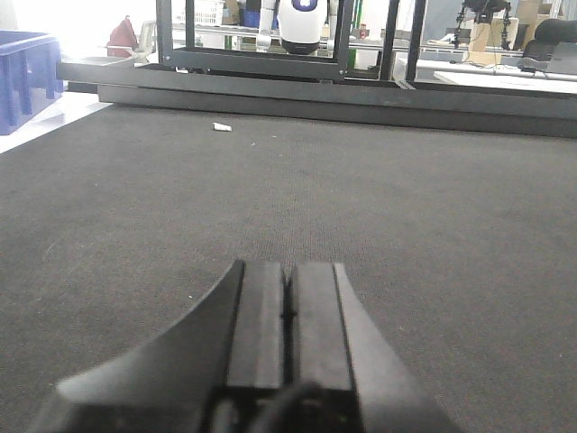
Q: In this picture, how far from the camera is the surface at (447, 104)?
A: 93.9 cm.
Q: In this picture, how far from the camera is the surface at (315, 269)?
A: 11.0 cm.
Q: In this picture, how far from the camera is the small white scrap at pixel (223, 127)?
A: 84.1 cm.
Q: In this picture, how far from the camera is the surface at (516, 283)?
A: 40.6 cm.
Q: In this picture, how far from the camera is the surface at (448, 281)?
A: 40.1 cm.
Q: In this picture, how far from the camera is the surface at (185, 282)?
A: 36.8 cm.
